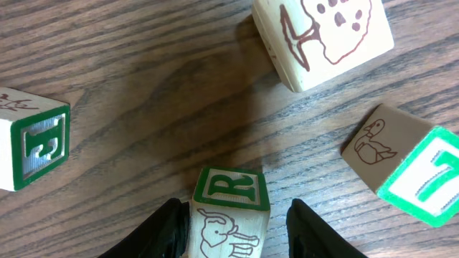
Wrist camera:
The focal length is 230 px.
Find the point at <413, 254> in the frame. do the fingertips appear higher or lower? higher
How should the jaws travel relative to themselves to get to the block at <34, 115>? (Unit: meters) 0.074 metres to the left, 0.038 metres up, 0.011 metres forward
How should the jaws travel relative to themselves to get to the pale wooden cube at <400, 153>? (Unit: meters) 0.058 metres to the right, 0.031 metres up, 0.004 metres back
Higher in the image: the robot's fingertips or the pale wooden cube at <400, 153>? the pale wooden cube at <400, 153>
